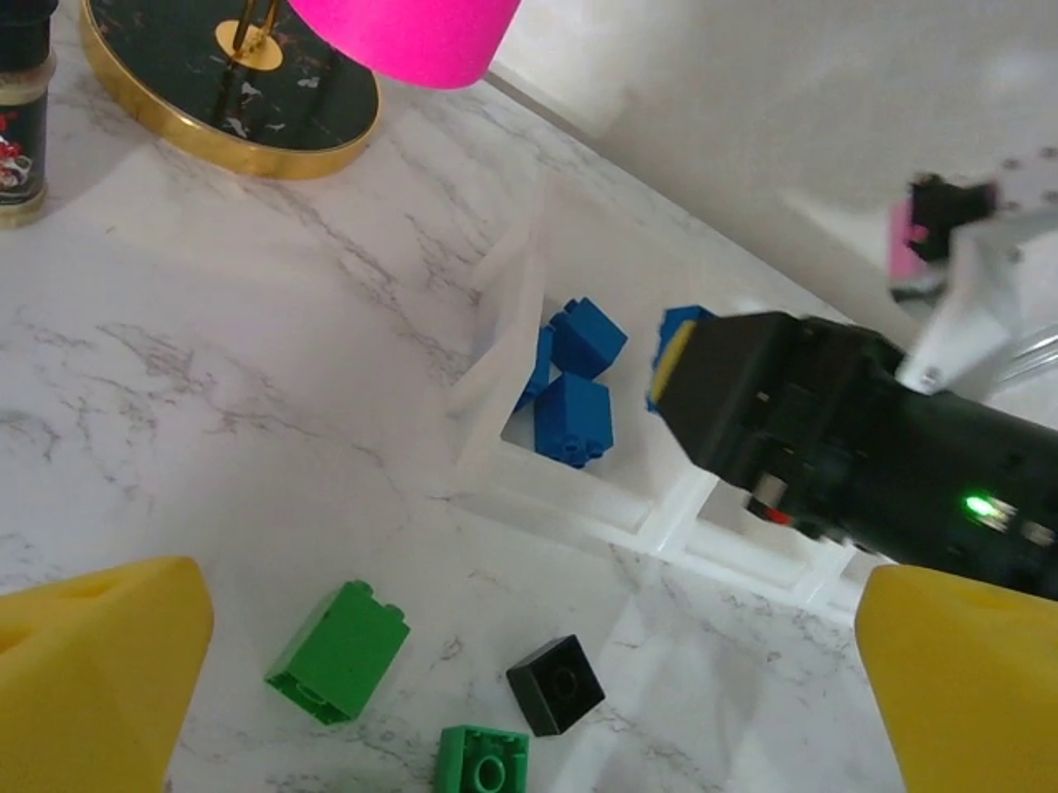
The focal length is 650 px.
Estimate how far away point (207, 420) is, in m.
0.274
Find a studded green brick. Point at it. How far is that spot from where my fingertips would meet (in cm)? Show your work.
Where the fingertips would meet: pixel (533, 595), depth ~ 9.5 cm
Studded green brick: pixel (483, 765), depth ~ 25.8 cm
Ahead = object depth - fingertip depth = 25.8 - 9.5 = 16.3 cm
Right of the fingertips ~ -1.8 cm
Down from the fingertips ~ 12.0 cm
Distance = sqrt(ahead**2 + right**2 + down**2) = sqrt(16.3**2 + (-1.8)**2 + 12.0**2) = 20.3 cm
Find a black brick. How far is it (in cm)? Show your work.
Pixel: (557, 681)
Opposite edges: (519, 705), (592, 669)
Size in the image = sqrt((592 - 519)**2 + (705 - 669)**2) = 81 px
True size ~ 3.7 cm
Depth = focal length * true size / size in the image = 650 * 3.7 / 81 = 29.7 cm
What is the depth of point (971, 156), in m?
0.556
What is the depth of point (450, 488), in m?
0.327
